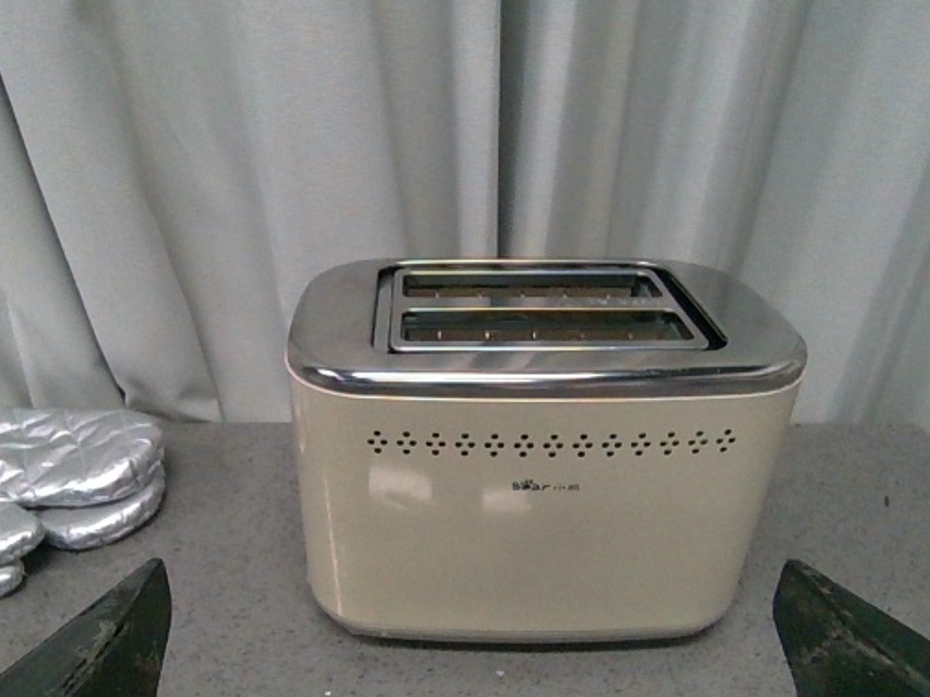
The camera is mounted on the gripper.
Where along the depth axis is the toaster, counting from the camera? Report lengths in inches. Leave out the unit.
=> 13.3
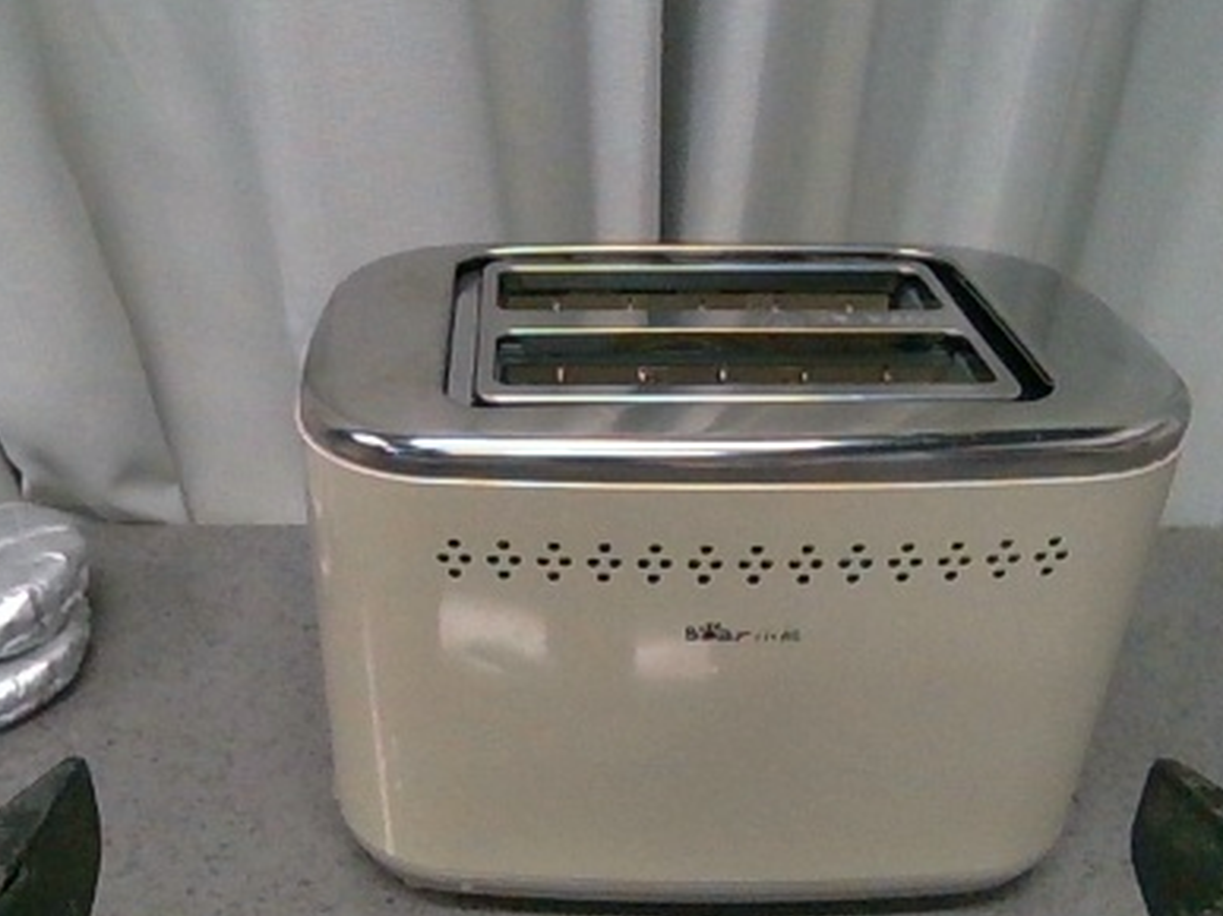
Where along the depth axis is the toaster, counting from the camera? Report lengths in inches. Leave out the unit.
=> 13.2
